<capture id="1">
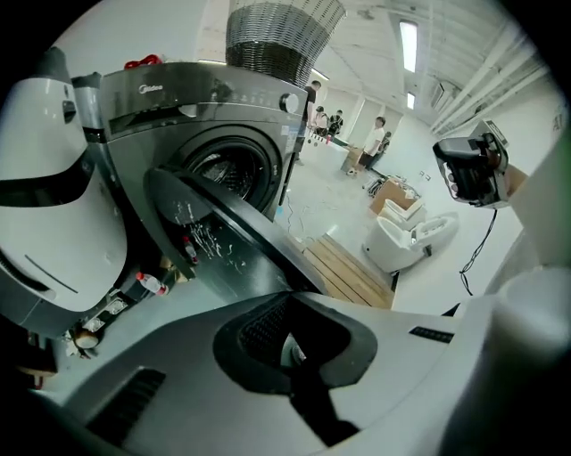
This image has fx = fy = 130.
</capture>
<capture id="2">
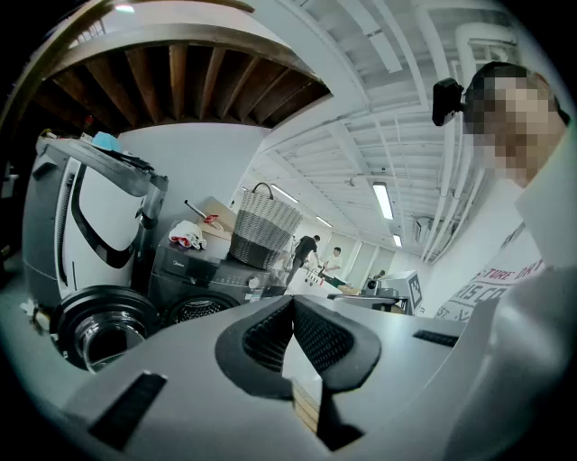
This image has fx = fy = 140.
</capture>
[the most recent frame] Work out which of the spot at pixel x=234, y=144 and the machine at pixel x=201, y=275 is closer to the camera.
the machine at pixel x=201, y=275
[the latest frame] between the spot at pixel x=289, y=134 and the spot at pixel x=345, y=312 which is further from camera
the spot at pixel x=289, y=134
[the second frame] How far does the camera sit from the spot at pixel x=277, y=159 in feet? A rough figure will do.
9 ft
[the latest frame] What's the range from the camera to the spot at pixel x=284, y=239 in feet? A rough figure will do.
3 ft
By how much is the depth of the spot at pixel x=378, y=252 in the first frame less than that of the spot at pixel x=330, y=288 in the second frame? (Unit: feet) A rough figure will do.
6 ft
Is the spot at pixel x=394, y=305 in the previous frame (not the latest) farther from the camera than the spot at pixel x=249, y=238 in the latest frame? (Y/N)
Y
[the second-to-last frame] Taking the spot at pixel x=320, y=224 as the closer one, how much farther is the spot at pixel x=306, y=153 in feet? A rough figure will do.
5 ft
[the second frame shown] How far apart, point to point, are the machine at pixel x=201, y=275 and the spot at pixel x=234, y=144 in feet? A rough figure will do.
6 ft
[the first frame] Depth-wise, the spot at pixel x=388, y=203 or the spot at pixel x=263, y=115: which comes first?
the spot at pixel x=263, y=115
